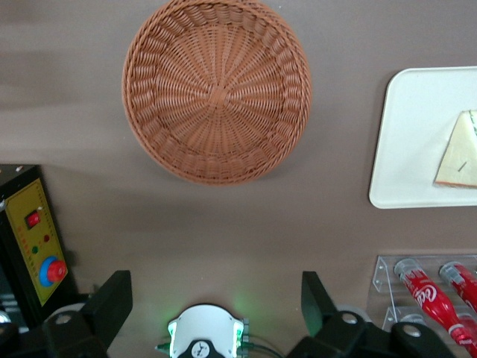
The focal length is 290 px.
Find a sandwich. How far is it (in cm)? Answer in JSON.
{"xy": [458, 153], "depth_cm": 54.4}
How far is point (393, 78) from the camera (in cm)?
48.5
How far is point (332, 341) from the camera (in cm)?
9.0
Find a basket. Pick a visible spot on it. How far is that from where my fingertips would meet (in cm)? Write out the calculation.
Where the fingertips would meet: at (219, 275), depth ≈ 16.3 cm
Basket: at (217, 89), depth ≈ 48.2 cm
Ahead = object depth − fingertip depth = 48.2 − 16.3 = 31.9 cm
Right of the fingertips ≈ -2.7 cm
Down from the fingertips ≈ -20.8 cm
Distance = √(ahead² + right² + down²) = √(31.9² + (-2.7)² + (-20.8)²) = 38.2 cm
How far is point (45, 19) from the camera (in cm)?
44.8
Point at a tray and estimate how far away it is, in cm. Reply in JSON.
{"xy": [410, 134], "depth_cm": 52.9}
